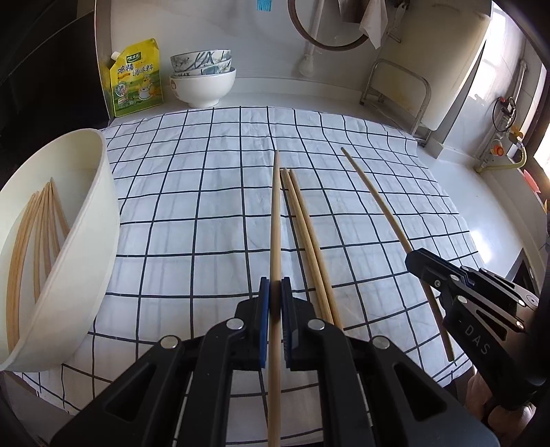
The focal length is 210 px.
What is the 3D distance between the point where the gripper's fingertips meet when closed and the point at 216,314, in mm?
54

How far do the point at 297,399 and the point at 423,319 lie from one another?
0.141 m

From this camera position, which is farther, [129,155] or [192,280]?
[129,155]

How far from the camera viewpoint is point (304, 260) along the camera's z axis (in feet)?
0.597

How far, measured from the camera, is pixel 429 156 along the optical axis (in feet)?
1.244

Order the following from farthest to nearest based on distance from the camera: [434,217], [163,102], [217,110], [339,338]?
[163,102] → [217,110] → [434,217] → [339,338]

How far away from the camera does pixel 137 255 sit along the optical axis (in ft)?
0.533

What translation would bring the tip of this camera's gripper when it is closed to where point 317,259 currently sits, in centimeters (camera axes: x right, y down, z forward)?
(3.8, -1.0, 5.2)

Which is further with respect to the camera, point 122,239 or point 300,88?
point 300,88

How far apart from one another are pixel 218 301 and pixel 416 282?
0.194m

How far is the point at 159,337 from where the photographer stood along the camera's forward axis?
0.126 metres

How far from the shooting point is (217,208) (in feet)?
0.670

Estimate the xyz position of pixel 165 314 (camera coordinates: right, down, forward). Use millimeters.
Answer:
(-84, 65, 138)

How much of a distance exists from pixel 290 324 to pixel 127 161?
0.301 m

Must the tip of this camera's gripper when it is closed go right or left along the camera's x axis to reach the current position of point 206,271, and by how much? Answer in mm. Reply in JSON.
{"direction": "left", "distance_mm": 55}

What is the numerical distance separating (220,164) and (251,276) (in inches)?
5.90

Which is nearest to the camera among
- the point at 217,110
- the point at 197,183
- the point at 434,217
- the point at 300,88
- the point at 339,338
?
the point at 339,338

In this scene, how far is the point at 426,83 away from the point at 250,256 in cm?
49.3

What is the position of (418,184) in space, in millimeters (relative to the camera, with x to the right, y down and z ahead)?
(239, -76, 285)

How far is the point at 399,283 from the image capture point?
0.178 m

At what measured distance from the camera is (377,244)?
0.666ft

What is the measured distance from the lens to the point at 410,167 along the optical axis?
313 mm

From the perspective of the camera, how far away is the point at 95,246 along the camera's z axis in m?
0.107

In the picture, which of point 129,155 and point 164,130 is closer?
point 129,155

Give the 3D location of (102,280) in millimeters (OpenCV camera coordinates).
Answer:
(-136, 40, 122)

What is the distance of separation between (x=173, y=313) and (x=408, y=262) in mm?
188

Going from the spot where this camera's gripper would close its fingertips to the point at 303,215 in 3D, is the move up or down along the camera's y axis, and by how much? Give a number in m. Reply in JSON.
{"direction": "up", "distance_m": 0.050}
